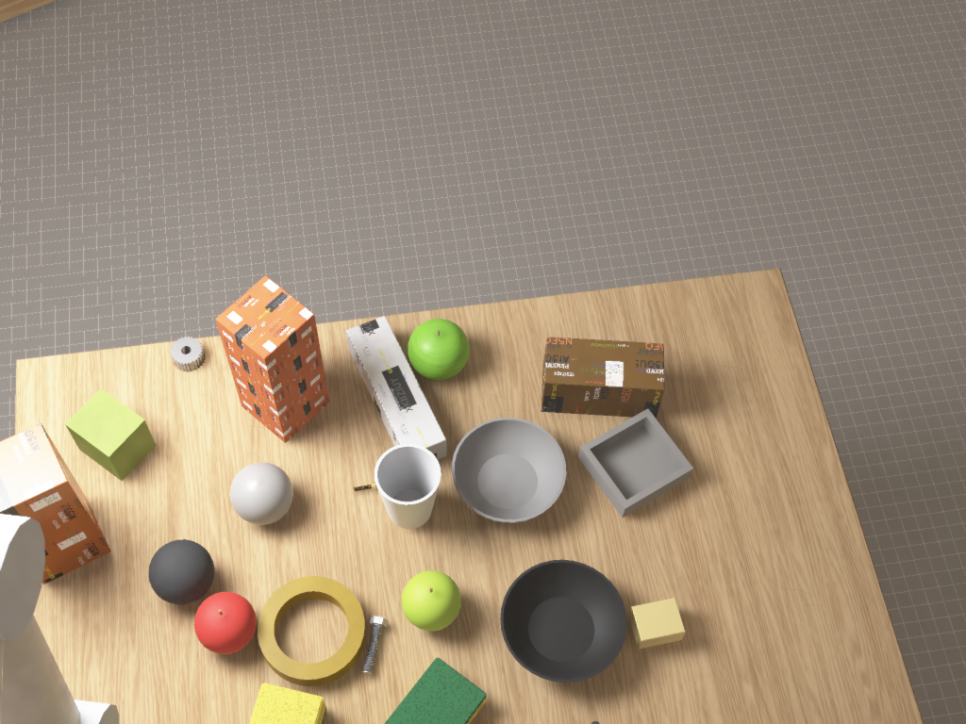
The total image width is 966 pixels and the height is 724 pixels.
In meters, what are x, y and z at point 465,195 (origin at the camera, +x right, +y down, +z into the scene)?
(-0.032, -0.301, 2.384)

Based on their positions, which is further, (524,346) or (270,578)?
(524,346)

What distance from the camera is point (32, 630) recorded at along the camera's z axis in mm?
980

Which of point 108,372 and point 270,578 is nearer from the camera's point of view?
point 270,578

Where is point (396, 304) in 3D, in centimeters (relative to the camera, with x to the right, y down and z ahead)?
(-14.8, -9.8, 226.8)

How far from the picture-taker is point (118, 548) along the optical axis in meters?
1.41

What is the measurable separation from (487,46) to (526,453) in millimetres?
1306

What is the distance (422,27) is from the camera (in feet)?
8.46

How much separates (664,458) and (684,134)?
1.14 meters

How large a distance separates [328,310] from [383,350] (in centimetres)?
79.3

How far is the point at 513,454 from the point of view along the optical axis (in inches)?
57.82

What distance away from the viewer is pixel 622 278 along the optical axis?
2305 millimetres

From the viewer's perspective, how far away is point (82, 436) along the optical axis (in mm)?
1402

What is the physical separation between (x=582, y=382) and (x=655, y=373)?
81 mm

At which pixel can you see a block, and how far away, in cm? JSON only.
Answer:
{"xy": [657, 623], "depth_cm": 135.2}

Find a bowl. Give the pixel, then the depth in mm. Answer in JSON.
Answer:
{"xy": [563, 620], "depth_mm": 1377}

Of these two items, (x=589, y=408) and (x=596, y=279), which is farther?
(x=596, y=279)

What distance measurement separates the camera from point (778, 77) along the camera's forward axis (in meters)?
2.54

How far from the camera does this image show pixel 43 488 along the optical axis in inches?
48.81
